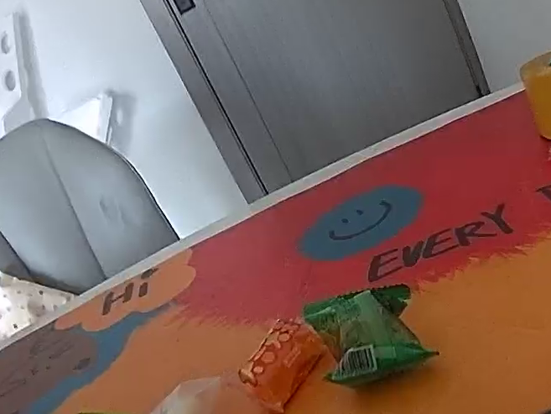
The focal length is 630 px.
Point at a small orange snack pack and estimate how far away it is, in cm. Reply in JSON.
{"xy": [290, 350], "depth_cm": 32.0}
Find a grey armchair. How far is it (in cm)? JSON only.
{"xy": [48, 206], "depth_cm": 95.1}
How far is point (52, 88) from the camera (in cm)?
174.2
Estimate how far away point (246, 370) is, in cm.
30.7
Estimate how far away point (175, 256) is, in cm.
54.6
